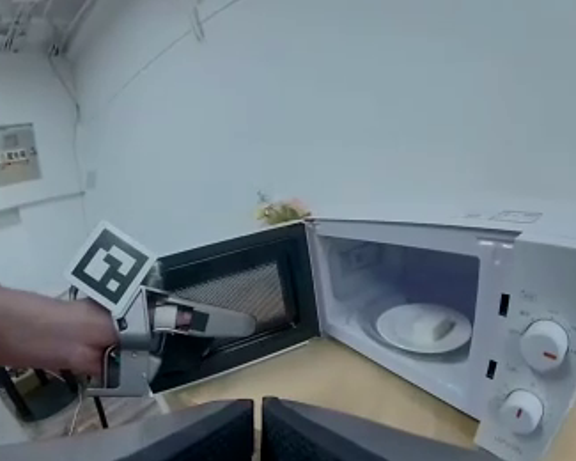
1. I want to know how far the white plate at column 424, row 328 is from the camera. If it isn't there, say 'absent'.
0.38 m
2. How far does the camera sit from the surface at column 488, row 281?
0.24 m
